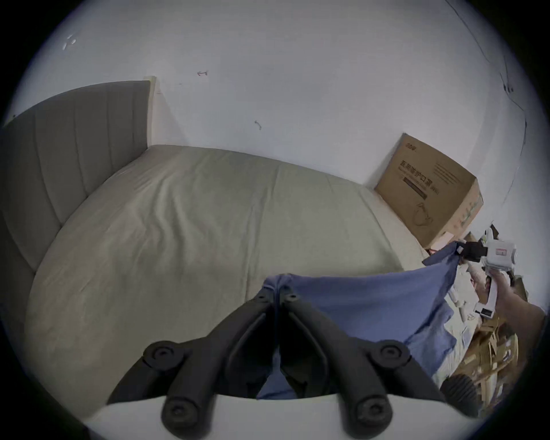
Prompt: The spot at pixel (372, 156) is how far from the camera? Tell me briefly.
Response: The camera sees the spot at pixel (372, 156) at a depth of 907 mm.

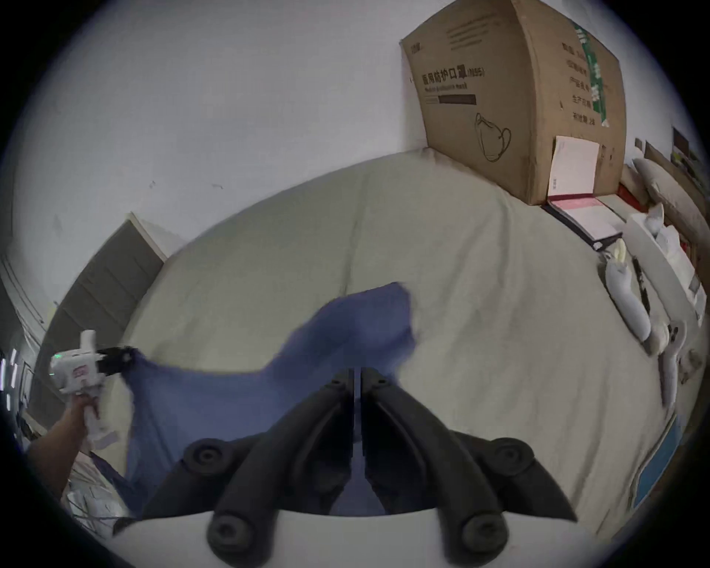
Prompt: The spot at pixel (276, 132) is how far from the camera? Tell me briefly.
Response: The camera sees the spot at pixel (276, 132) at a depth of 649 mm.

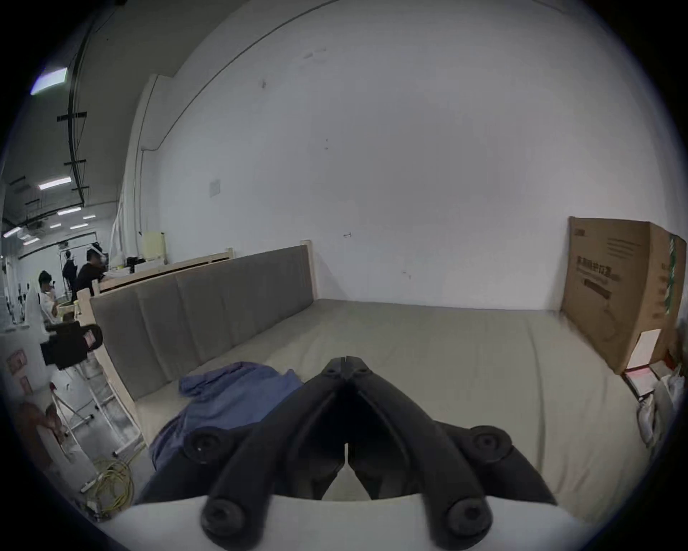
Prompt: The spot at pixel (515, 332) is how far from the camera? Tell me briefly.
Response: The camera sees the spot at pixel (515, 332) at a depth of 614 mm.

